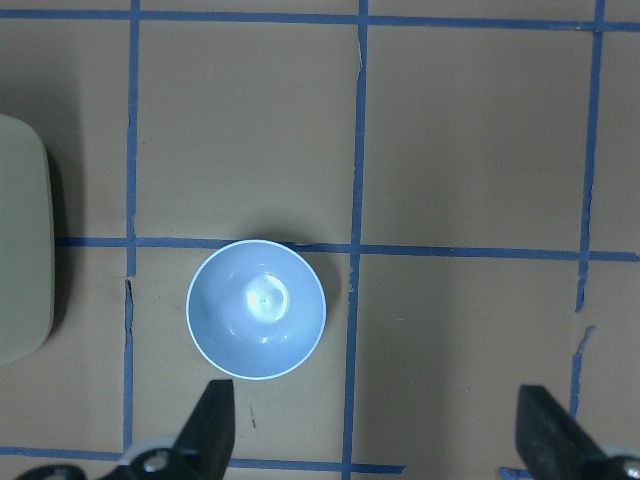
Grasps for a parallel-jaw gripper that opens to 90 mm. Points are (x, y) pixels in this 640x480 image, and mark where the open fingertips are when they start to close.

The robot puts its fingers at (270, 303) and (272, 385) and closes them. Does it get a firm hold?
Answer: Yes

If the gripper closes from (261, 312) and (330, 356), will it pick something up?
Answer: Yes

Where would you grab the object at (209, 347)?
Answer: [[177, 307], [261, 304]]

